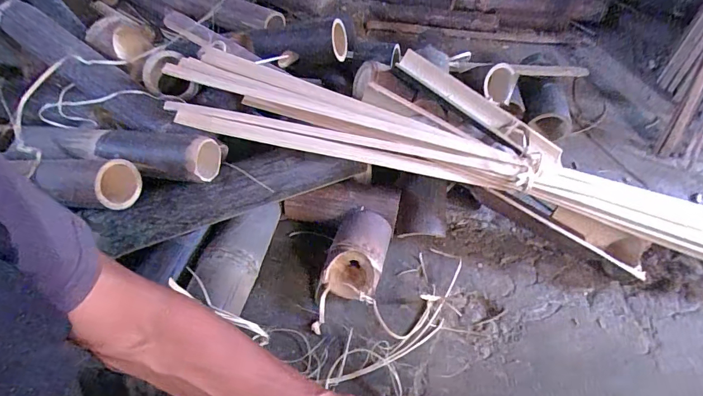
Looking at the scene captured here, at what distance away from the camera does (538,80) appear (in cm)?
81.8

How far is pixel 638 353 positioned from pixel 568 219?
209mm

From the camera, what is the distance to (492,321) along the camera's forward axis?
1.960ft

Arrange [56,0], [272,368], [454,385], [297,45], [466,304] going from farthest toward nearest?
[56,0], [297,45], [466,304], [454,385], [272,368]

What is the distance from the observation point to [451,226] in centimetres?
71.0

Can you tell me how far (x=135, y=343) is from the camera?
0.339 m

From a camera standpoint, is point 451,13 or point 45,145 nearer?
point 45,145

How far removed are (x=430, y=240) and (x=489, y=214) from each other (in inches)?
5.18

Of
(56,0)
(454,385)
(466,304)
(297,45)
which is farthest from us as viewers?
(56,0)

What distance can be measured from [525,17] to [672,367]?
1003 millimetres

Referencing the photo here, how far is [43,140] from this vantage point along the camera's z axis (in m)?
0.584

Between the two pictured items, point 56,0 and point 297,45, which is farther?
point 56,0

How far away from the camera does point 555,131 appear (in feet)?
2.649

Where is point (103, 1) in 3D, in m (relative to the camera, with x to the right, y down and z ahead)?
(-0.638, -0.504, 1.051)

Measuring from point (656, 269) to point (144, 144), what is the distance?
815 millimetres

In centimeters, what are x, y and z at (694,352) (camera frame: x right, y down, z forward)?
(48.7, 21.9, 58.1)

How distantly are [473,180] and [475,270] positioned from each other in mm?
149

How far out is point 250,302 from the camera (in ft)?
1.975

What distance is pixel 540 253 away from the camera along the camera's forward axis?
0.683 meters

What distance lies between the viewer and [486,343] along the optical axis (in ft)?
1.890

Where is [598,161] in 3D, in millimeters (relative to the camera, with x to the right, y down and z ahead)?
(477, -71, 789)

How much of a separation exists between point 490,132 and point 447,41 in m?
0.547

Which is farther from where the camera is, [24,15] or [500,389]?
[24,15]
